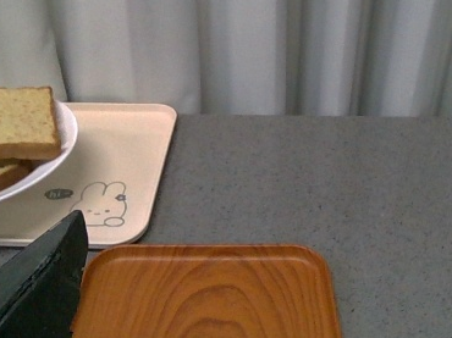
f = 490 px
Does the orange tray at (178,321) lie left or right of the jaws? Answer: left
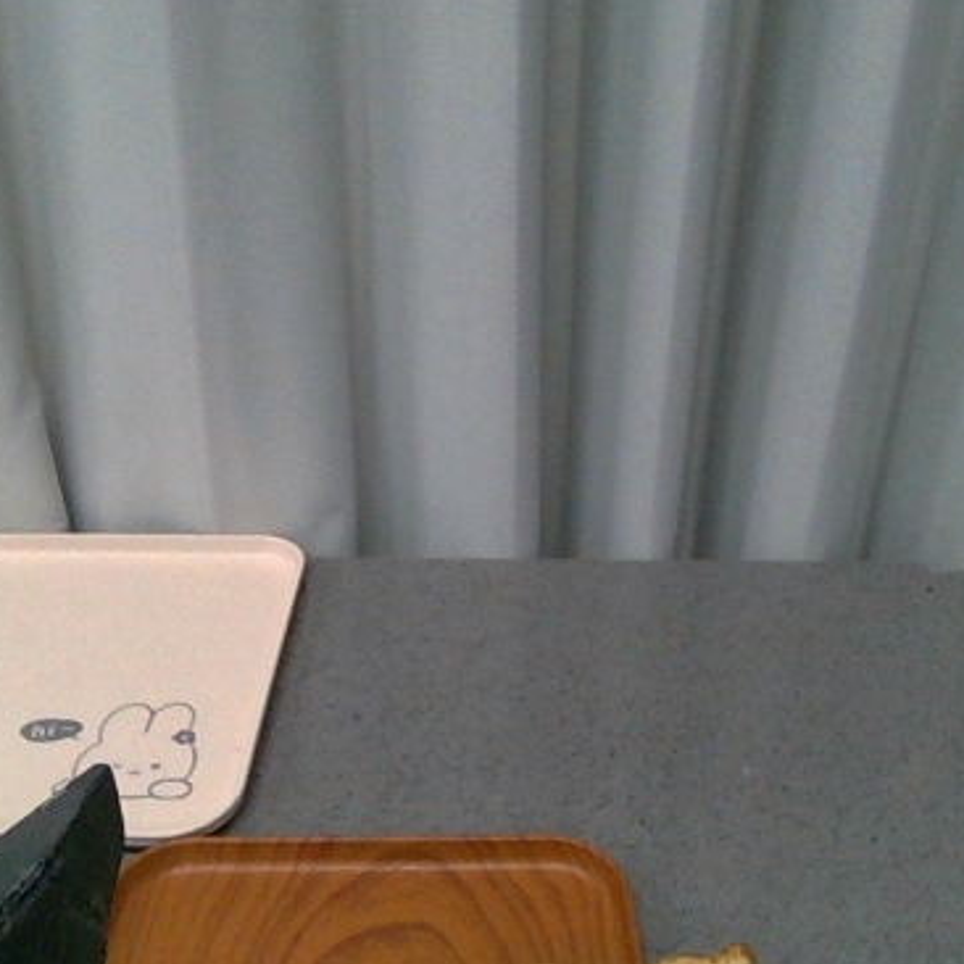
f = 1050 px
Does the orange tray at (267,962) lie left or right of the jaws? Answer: left
